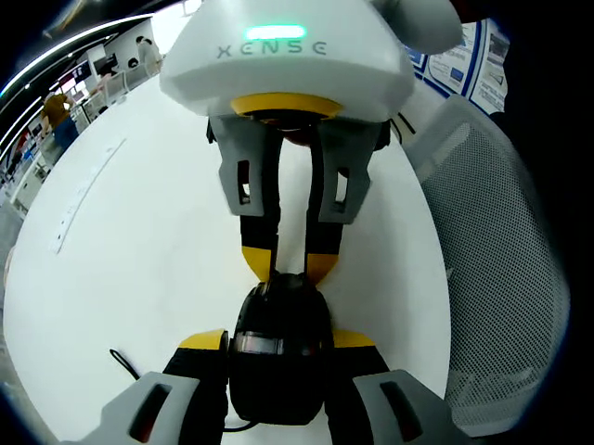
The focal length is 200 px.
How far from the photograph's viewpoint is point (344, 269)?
0.172 meters

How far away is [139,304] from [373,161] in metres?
0.334

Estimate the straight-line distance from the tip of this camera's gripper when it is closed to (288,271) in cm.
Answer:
6.1

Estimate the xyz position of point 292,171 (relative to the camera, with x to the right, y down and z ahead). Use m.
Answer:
(0.007, -0.077, 0.230)

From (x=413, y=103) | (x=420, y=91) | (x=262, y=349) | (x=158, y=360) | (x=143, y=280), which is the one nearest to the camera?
(x=262, y=349)

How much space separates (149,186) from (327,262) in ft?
0.826

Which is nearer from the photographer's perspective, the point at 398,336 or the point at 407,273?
the point at 398,336

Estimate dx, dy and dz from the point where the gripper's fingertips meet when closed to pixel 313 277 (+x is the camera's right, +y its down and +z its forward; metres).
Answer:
(0.015, -0.028, 0.025)

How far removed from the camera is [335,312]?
0.153 meters

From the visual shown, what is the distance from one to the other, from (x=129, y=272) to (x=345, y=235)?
23.5 cm

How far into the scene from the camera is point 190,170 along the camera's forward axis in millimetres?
233

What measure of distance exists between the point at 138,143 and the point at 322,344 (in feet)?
1.479

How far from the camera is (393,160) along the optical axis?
0.252 metres

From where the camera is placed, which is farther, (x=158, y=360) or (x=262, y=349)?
(x=158, y=360)

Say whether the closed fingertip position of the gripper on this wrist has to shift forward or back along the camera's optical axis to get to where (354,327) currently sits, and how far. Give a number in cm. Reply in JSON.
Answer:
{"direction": "forward", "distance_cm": 3.0}

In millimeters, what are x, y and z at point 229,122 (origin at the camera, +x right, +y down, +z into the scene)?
(-32, -62, 93)

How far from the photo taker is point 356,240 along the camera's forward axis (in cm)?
18.6

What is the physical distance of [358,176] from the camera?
97mm

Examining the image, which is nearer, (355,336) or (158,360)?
(355,336)

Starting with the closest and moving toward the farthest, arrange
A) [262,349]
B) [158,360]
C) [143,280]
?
[262,349]
[158,360]
[143,280]

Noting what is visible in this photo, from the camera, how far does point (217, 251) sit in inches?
7.00

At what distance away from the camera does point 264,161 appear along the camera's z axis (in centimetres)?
10.8

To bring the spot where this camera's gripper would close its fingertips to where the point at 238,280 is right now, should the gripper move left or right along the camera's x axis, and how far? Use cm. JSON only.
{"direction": "left", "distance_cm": 4.6}

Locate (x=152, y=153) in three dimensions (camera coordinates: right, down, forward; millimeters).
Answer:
(-232, -141, 262)

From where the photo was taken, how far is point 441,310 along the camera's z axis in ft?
0.485

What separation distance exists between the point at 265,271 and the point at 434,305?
0.173m

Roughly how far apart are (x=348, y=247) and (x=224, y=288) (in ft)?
0.394
